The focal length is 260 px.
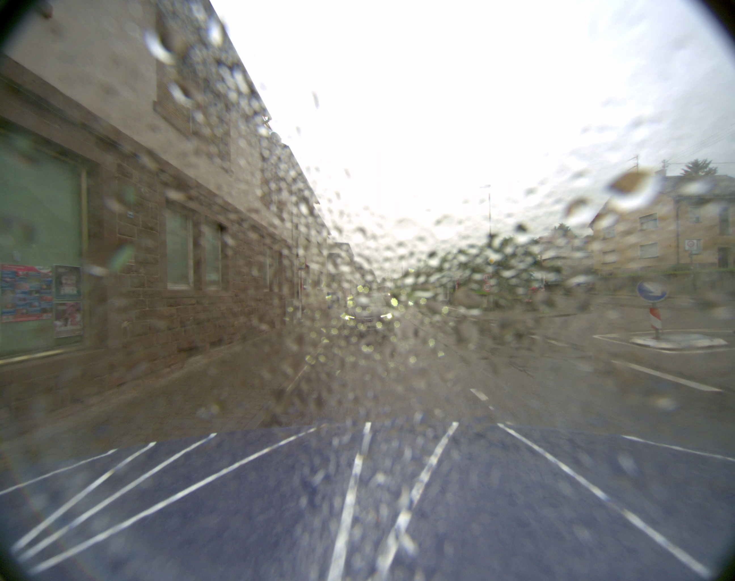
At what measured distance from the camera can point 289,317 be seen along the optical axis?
10666 mm

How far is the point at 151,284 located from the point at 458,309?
18041mm

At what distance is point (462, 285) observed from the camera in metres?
27.9

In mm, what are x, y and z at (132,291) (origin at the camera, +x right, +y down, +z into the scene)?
(-3514, -26, 3835)

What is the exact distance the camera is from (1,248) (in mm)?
2654

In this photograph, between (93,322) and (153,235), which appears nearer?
(93,322)

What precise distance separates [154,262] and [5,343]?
1.93m

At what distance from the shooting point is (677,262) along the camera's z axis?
2233 cm

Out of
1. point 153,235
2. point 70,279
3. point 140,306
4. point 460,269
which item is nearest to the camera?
point 70,279

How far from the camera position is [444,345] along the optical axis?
7.51 metres

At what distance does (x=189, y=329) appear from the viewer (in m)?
5.00

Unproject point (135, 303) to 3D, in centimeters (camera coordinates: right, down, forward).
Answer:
(-350, 14, 388)

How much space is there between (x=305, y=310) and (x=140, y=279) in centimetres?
839

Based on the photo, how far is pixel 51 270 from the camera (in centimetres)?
307

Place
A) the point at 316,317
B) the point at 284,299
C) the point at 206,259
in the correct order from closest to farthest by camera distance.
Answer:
the point at 206,259, the point at 284,299, the point at 316,317

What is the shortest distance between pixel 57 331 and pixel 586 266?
46.5 m

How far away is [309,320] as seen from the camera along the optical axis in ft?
45.1

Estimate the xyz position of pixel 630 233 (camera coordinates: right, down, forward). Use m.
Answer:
(26.44, -6.05, 26.13)

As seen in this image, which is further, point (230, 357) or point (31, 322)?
point (230, 357)

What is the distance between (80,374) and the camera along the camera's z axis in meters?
3.11

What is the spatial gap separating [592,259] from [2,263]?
47424mm

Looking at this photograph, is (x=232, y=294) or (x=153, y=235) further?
(x=232, y=294)

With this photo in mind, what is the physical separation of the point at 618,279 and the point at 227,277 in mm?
25703
